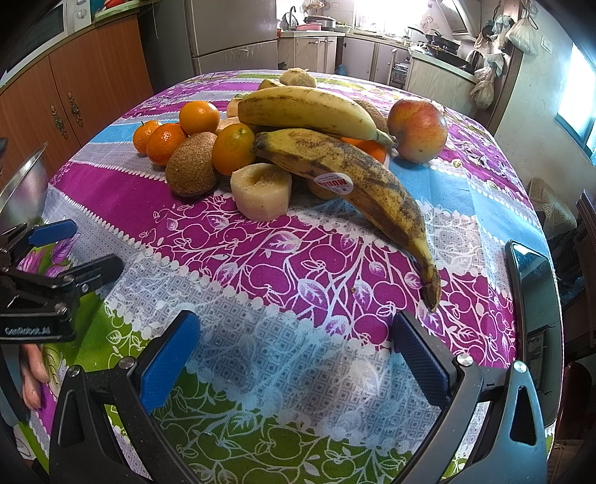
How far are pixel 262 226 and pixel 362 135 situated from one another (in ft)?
0.28

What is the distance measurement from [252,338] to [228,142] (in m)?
0.12

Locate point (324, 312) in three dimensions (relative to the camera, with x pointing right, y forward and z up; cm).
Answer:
(1.4, 11.6, -3.4)

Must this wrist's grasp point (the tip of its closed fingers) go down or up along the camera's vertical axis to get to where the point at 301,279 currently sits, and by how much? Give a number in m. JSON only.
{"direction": "up", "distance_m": 0.019}

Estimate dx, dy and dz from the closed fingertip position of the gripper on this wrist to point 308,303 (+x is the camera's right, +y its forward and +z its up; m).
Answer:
(0.005, -0.011, 0.007)

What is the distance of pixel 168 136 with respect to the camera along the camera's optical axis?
16.7 cm

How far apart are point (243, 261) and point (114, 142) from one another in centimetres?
34.7

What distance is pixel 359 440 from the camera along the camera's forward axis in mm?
76

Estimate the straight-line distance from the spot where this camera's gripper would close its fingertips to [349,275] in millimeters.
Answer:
35

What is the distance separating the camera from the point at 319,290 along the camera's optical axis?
0.402 ft

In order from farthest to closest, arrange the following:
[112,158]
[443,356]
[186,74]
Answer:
[186,74] → [112,158] → [443,356]

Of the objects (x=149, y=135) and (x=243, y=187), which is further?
(x=149, y=135)

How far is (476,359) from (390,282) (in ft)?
0.24

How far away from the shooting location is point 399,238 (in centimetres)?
13.1

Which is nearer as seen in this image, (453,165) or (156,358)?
(156,358)

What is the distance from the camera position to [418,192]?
0.564 ft

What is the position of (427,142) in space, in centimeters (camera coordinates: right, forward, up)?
(11.5, 16.2, 9.4)

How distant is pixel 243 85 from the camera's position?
1.152ft

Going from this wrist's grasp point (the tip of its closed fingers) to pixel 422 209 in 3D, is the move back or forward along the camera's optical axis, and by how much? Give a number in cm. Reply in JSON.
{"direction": "forward", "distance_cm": 3.1}

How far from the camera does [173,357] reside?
0.08 metres

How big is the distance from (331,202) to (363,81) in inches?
16.24

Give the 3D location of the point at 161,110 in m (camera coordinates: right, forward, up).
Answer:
(-0.249, 0.306, 0.250)

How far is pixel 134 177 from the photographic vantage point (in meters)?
0.19

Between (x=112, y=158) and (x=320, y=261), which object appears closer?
(x=320, y=261)

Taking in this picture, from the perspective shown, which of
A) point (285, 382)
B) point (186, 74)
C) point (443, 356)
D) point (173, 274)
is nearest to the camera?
point (443, 356)

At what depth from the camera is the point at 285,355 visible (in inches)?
4.02

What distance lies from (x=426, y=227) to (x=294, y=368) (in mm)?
132
